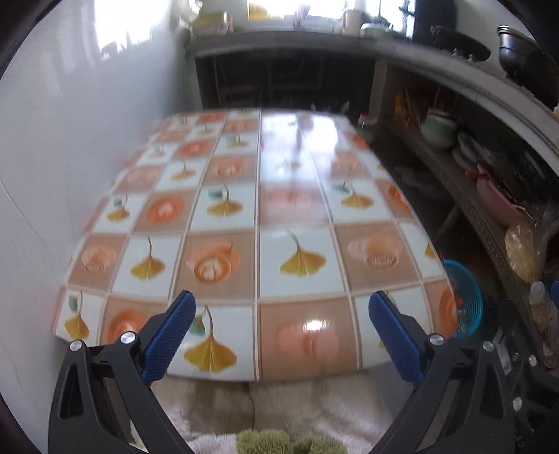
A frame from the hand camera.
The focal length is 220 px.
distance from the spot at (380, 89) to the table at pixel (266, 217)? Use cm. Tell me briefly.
About 106.5 cm apart.
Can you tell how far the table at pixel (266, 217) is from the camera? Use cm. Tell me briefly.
Around 29.5 cm.
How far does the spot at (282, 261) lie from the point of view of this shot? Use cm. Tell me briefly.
24.9 cm.
